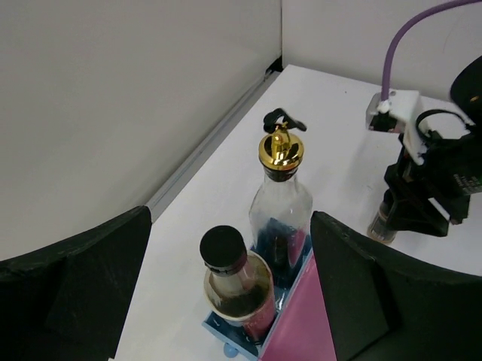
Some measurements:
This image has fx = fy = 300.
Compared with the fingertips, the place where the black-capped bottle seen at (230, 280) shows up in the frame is lower.
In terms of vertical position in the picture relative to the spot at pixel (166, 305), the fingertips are further up.
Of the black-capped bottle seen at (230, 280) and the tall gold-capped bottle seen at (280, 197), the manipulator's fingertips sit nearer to the black-capped bottle.
